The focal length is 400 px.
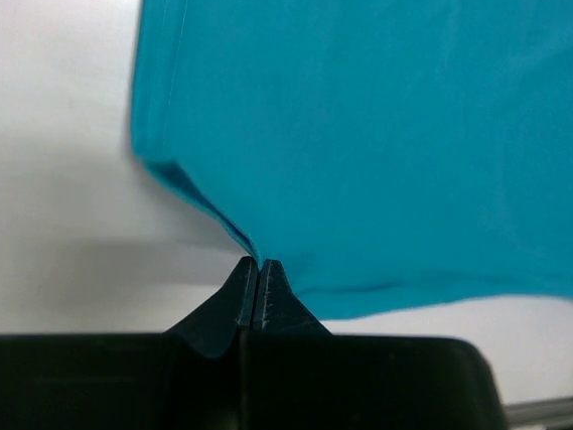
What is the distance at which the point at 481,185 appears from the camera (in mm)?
283

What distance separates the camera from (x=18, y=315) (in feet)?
0.614

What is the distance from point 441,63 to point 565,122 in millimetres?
132

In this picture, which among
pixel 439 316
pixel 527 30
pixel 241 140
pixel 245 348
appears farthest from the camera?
pixel 439 316

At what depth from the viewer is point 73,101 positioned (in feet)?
0.543

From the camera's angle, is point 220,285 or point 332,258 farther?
point 332,258

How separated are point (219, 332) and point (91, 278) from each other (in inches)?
5.67

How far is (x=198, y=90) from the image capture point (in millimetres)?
185

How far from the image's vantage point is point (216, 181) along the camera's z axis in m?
0.204

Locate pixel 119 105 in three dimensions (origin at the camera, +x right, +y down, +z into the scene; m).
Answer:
(-0.074, -0.049, 0.174)

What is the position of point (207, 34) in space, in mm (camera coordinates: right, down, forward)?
(-35, -81, 178)

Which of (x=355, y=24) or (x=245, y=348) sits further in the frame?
(x=355, y=24)

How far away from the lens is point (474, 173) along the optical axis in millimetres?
276

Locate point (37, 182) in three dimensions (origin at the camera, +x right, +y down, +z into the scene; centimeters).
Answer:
(-11.0, -1.4, 17.1)

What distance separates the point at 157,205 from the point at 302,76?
0.324ft

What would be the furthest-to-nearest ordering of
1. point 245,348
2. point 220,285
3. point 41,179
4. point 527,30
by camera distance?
point 527,30, point 220,285, point 41,179, point 245,348

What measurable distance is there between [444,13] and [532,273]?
24.1 cm

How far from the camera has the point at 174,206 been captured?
0.200 m

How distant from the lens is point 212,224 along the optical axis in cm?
21.2

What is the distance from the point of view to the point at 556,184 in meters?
0.316

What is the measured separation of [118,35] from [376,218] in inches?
6.88

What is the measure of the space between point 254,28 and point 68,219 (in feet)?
0.407

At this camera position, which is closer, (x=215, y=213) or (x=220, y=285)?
(x=215, y=213)
